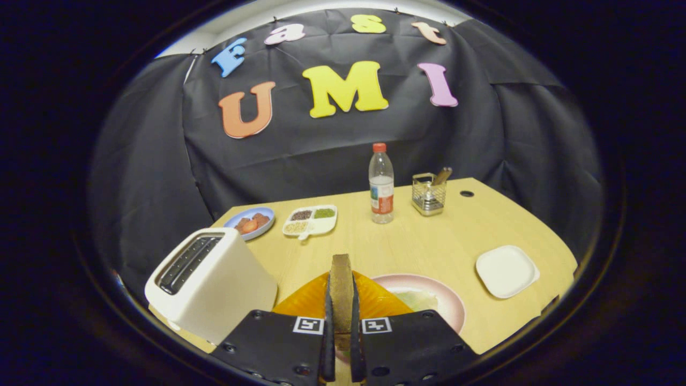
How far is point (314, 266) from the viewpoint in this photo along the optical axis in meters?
0.338

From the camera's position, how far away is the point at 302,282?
0.293m

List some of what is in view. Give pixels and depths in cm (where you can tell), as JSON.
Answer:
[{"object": "white square tray", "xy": [506, 271]}, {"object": "toaster", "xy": [214, 281]}, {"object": "table", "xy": [375, 241], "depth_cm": 40.1}, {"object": "wire basket", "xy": [429, 194]}, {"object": "pink plate", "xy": [447, 300], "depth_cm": 18.8}, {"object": "water bottle", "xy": [381, 185]}]

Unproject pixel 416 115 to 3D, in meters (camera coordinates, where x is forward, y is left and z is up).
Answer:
(0.669, -0.314, 0.429)

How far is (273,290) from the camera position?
0.782 feet

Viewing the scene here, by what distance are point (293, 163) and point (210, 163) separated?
48.2 centimetres

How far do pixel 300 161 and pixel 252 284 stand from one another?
64.6 cm

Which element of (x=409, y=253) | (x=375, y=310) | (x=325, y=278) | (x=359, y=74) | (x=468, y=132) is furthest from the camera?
(x=468, y=132)

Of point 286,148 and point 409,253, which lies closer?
point 409,253

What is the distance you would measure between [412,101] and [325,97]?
400 mm

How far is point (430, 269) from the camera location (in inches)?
11.13

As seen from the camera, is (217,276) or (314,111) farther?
(314,111)

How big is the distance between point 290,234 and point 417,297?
0.360m

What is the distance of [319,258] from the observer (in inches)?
14.39

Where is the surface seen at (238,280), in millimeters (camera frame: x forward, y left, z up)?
(163, 143, -126)

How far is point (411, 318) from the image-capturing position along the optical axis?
60 mm

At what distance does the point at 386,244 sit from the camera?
1.254 feet

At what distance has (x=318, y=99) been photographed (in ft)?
2.109
